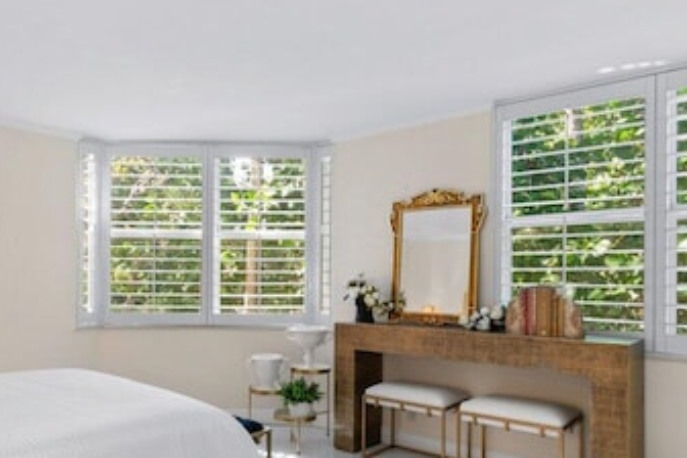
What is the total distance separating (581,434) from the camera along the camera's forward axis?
3511 millimetres

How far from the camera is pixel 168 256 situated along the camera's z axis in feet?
15.6

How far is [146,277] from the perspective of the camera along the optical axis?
15.4ft

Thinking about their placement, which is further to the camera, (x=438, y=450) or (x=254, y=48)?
(x=438, y=450)

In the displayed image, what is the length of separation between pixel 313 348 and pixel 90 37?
259 centimetres

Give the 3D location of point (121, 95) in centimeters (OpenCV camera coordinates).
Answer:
(-138, -82, 368)

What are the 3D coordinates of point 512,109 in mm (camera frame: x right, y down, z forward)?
(1036, -733, 3977)

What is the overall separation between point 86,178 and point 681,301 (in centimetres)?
414

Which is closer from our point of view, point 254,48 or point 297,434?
point 254,48

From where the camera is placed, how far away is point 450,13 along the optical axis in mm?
2731

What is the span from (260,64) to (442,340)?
1.92 m

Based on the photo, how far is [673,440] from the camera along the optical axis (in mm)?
3287

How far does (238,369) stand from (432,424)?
1579 mm

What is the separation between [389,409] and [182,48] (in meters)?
2.84

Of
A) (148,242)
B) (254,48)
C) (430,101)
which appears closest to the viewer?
(254,48)

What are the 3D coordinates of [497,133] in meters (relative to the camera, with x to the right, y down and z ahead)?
(0.96, -0.59, 4.02)

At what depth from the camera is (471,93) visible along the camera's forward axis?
385 centimetres

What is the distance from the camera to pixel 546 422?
3.24 m

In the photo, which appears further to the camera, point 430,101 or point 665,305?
point 430,101

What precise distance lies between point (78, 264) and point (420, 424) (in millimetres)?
2865

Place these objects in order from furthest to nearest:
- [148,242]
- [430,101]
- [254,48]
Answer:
1. [148,242]
2. [430,101]
3. [254,48]

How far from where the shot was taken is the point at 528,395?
3696 millimetres

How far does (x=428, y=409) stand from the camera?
3.71 metres
